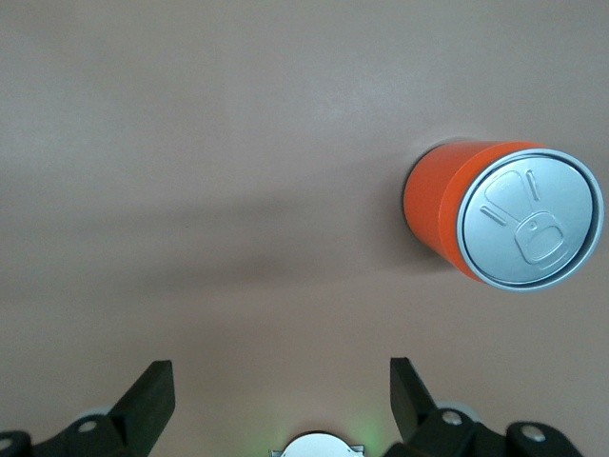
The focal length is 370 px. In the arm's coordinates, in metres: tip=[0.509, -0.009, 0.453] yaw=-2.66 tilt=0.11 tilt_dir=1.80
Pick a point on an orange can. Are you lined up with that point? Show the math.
Orange can: pixel (508, 209)
Where the gripper would land: (304, 206)
Offset right in the picture ≈ 0.228 m
Offset up in the picture ≈ 0.025 m
Picture right, in the arm's axes = (cos(yaw), sin(yaw)) = (cos(-2.66), sin(-2.66)) = (-0.886, -0.463)
Picture up, in the arm's axes = (-sin(yaw), cos(yaw)) = (0.463, -0.886)
Move = offset right * picture right + offset up * picture up = 0.228 * (-0.886, -0.463) + 0.025 * (0.463, -0.886) = (-0.190, -0.128) m
Target = tip + move = (0.509, -0.009) + (-0.190, -0.128) = (0.319, -0.137) m
Length of the move = sqrt((-0.190)^2 + (-0.128)^2) = 0.229 m
Lined up (within 0.02 m)? 0.229 >= 0.02, so no
